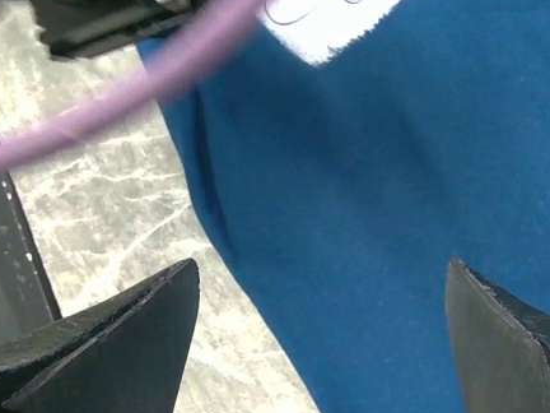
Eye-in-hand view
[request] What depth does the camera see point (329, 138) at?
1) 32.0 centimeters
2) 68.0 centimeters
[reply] 1
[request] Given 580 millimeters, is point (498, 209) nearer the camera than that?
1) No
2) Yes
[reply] 2
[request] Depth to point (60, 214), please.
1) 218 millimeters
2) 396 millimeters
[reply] 2
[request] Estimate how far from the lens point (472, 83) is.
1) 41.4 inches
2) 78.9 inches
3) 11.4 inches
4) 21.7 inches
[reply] 3
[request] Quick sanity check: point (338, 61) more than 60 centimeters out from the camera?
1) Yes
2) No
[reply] 2
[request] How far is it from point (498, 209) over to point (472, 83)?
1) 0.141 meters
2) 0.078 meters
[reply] 2
